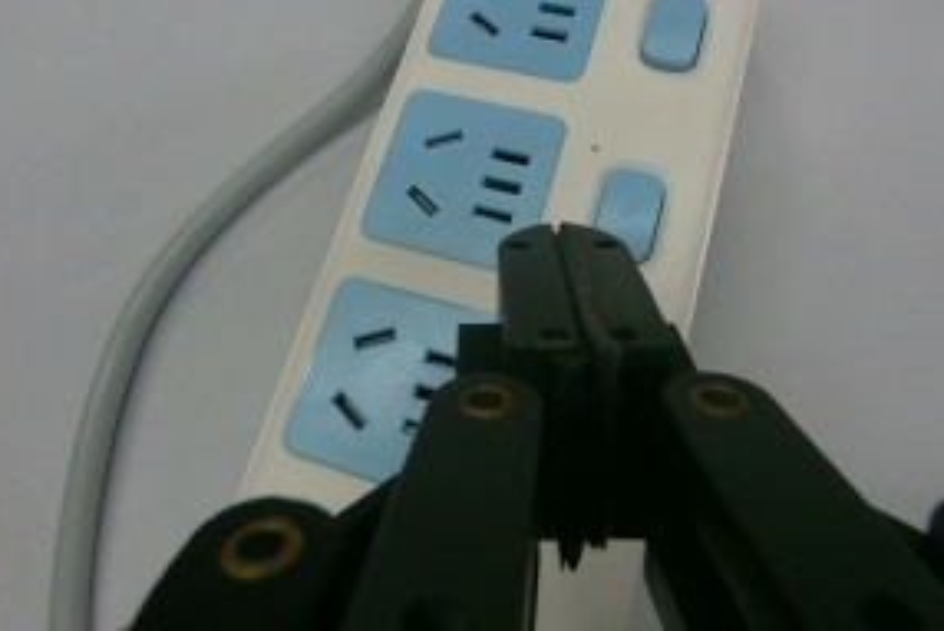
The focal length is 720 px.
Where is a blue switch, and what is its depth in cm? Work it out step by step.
Position in the image: (674, 24)
Opposite edges: (645, 25), (700, 36)
Span in the image = √((700 − 645)² + (36 − 25)²) = 56 px
Real span ≈ 1.1 cm
Distance = focal length × real span ÷ span in the image = 720 × 1.1 ÷ 56 = 14.1 cm
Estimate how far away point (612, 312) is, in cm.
8.4
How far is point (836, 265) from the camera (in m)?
0.157
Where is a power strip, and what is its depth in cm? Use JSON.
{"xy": [559, 110], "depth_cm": 14.5}
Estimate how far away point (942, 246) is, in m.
0.156
